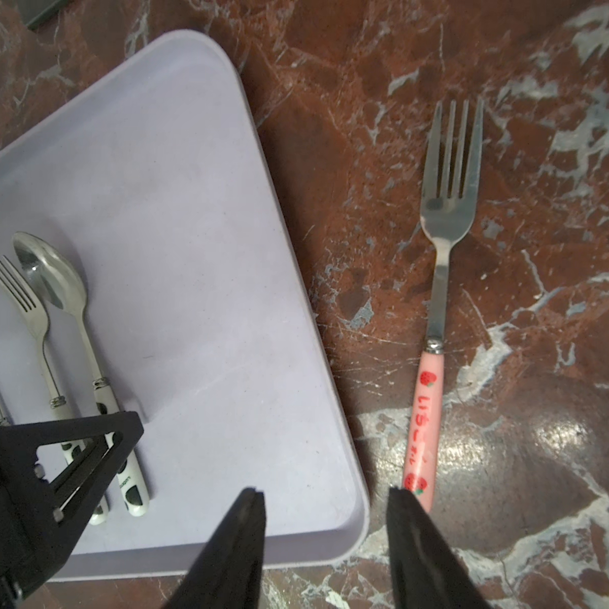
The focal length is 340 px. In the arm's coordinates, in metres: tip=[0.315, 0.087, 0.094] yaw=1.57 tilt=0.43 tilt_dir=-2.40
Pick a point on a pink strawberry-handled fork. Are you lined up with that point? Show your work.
Pink strawberry-handled fork: pixel (449, 211)
Where the gripper would land: (379, 384)
Gap right in the image ≈ 0.030 m
Gap up in the image ≈ 0.081 m
Image right, in the arm's axes = (cos(yaw), sin(yaw)) = (cos(1.57), sin(1.57)) = (0.001, 1.000)
Image up, in the arm's axes = (-sin(yaw), cos(yaw)) = (-1.000, 0.001)
Move = gap right * image right + gap up * image up = 0.030 * (0.001, 1.000) + 0.081 * (-1.000, 0.001) = (-0.081, 0.030) m
New position = tip + move = (0.315, 0.087) + (-0.081, 0.030) = (0.234, 0.117) m
Length of the move = sqrt((-0.081)^2 + 0.030^2) = 0.086 m
Lined up (within 0.02 m)? 0.086 >= 0.02, so no
